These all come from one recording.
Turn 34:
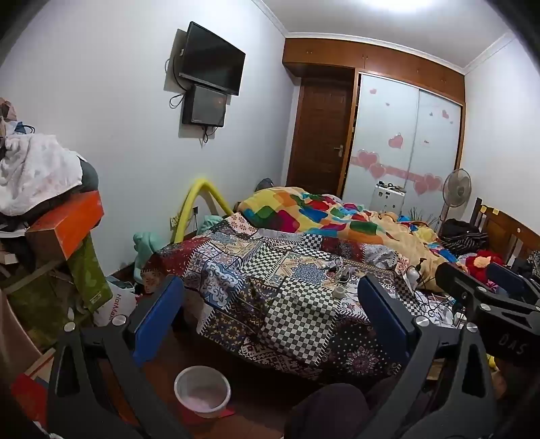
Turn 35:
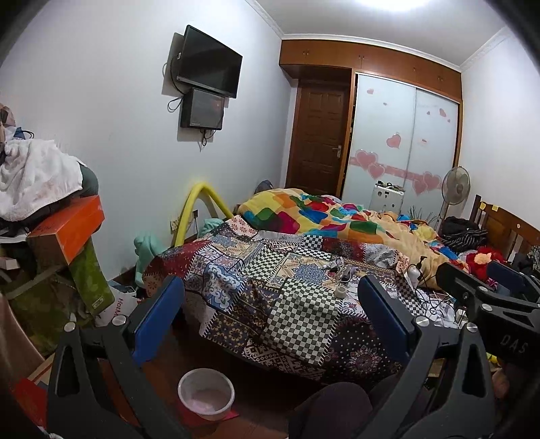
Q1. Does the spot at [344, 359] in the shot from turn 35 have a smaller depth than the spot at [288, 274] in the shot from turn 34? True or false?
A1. True.

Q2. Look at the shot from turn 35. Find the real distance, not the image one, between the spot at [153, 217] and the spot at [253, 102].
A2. 160.1cm.

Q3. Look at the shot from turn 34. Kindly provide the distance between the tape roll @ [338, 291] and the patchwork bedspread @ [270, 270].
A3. 24.2cm.

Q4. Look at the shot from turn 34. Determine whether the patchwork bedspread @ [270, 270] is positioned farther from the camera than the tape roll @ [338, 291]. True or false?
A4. True.

